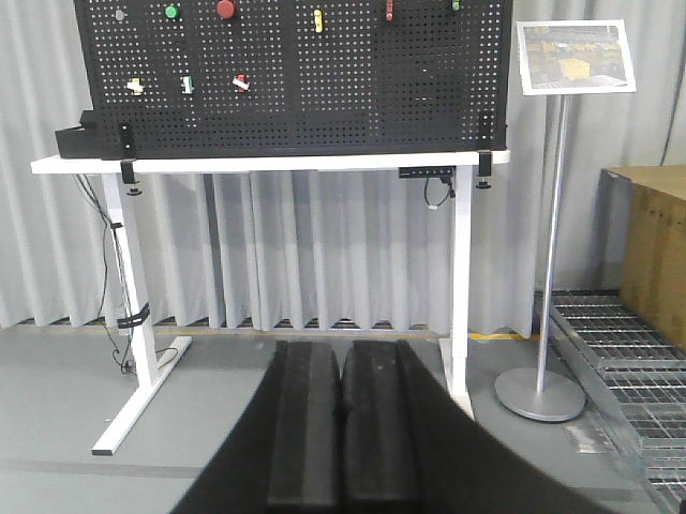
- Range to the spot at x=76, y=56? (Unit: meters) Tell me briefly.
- Measured from the camera, the spot at x=76, y=56 is 1.960m away.
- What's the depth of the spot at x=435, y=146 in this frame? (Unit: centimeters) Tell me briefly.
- The spot at x=435, y=146 has a depth from the camera of 130.0cm.
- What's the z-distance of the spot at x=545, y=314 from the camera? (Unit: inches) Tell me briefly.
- In camera coordinates, the spot at x=545, y=314 has a depth of 65.0in.
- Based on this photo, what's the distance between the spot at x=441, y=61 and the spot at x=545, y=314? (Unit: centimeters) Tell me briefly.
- As the crow flies, the spot at x=441, y=61 to the spot at x=545, y=314 is 86.6cm.
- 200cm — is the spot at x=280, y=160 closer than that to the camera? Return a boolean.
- True
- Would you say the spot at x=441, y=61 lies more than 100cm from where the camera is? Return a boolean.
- True
